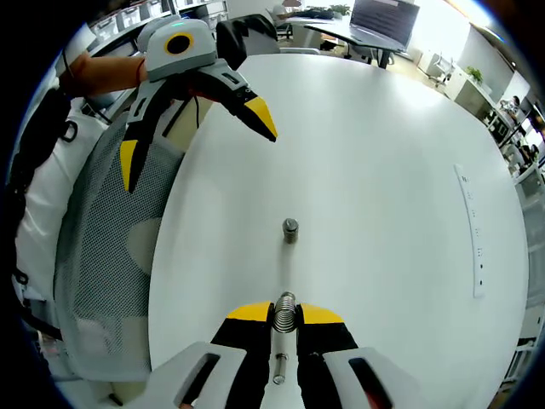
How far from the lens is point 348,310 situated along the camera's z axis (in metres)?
0.19

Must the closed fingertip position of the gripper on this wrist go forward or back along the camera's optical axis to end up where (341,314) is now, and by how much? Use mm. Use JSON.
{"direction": "forward", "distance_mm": 67}

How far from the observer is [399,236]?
220mm

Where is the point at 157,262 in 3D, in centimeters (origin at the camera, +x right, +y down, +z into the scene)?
(-18.9, 6.8, 22.3)

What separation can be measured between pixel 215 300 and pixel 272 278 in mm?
80

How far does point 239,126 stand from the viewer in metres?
0.30

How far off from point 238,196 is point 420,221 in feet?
0.93

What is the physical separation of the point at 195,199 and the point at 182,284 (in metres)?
0.13

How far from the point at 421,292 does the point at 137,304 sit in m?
0.45

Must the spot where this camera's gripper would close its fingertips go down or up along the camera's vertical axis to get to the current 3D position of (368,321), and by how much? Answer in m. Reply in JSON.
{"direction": "down", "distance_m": 0.071}

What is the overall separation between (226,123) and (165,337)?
0.39 meters

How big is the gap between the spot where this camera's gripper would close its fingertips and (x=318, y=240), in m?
0.11

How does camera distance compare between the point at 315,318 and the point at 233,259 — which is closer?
the point at 315,318

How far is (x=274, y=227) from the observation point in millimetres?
233

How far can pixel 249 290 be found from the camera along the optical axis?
0.21 metres

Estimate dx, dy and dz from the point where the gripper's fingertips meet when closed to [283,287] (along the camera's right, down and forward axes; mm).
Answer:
(-1, 22, 83)

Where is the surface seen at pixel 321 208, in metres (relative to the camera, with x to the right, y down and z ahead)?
(0.055, -0.014, 0.239)

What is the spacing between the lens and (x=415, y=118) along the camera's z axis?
30.6cm

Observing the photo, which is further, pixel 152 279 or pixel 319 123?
pixel 319 123

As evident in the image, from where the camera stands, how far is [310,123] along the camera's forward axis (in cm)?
29.4

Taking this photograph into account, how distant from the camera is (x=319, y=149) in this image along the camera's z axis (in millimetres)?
273

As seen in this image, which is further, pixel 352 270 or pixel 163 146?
pixel 163 146

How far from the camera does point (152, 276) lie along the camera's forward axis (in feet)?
0.71

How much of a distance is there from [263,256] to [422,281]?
9.35 inches

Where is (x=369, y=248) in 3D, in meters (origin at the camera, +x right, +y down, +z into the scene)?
(0.117, 0.040, 0.218)
